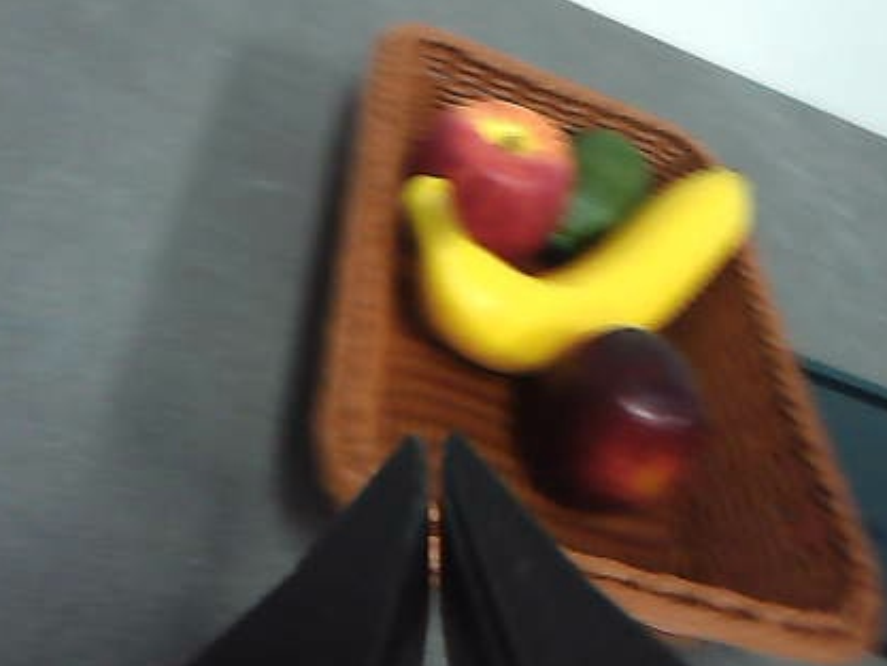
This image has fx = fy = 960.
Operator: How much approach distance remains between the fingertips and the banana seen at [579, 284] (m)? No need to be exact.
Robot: ~0.25 m
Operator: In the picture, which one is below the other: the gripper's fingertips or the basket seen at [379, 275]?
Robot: The gripper's fingertips
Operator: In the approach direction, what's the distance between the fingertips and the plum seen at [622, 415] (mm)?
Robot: ~182 mm
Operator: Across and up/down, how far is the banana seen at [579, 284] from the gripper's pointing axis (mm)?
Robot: 58 mm to the right / 85 mm down
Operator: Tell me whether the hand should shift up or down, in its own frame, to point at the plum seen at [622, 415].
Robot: Down
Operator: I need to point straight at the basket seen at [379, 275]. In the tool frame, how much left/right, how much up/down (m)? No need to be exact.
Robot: 0.02 m to the left / 0.06 m down
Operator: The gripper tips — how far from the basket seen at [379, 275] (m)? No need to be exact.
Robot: ~0.20 m
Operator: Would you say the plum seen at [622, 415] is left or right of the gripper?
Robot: Right
